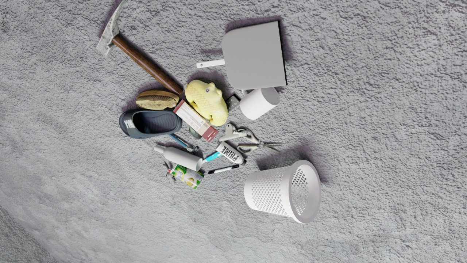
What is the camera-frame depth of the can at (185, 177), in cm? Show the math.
Opposite edges: (171, 168), (199, 184)
Physical size across the line of sight ≈ 12.8 cm
Size in the image = √((199 − 171)² + (184 − 168)²) = 32 px
Focal length ≈ 330 px
Distance = focal length × physical size / size in the image = 330 × 12.8 / 32 = 132.0 cm
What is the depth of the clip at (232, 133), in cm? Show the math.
Opposite edges: (219, 139), (246, 134)
Physical size across the line of sight ≈ 9.5 cm
Size in the image = √((246 − 219)² + (139 − 134)²) = 27 px
Distance = focal length × physical size / size in the image = 330 × 9.5 / 27 = 116.1 cm
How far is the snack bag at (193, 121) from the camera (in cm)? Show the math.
Opposite edges: (177, 105), (213, 137)
Physical size across the line of sight ≈ 16.0 cm
Size in the image = √((213 − 177)² + (137 − 105)²) = 48 px
Distance = focal length × physical size / size in the image = 330 × 16.0 / 48 = 110.0 cm
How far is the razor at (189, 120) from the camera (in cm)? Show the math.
Opposite edges: (176, 106), (203, 137)
Physical size across the line of sight ≈ 13.9 cm
Size in the image = √((203 − 176)² + (137 − 106)²) = 41 px
Distance = focal length × physical size / size in the image = 330 × 13.9 / 41 = 111.9 cm
